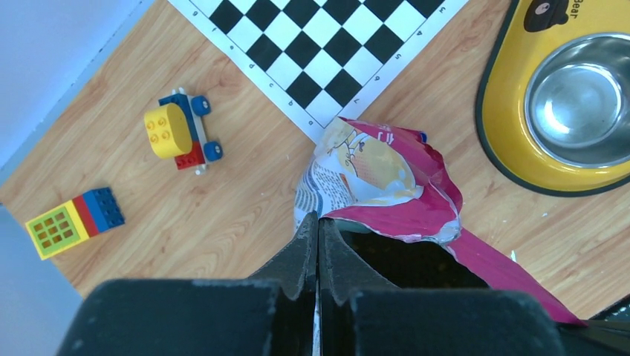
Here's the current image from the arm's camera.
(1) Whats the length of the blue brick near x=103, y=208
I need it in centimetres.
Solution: 6.3 centimeters
